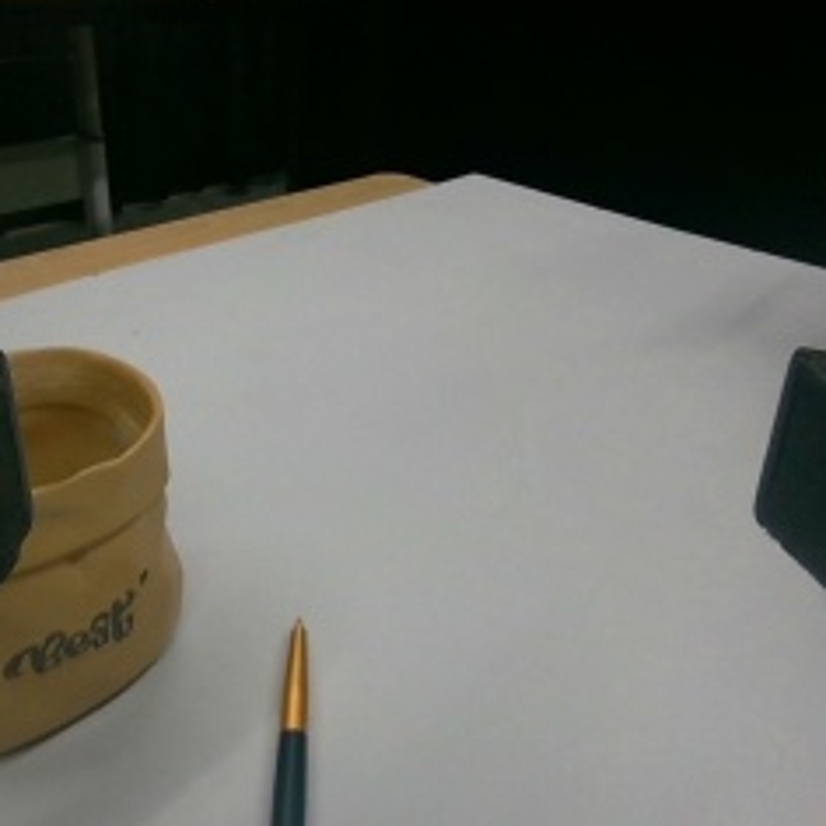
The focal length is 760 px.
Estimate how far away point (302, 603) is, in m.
0.241
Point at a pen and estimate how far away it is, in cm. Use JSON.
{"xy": [292, 729], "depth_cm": 19.6}
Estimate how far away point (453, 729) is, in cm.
20.5
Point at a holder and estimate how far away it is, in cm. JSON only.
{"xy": [57, 547], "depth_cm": 16.8}
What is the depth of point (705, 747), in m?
0.206
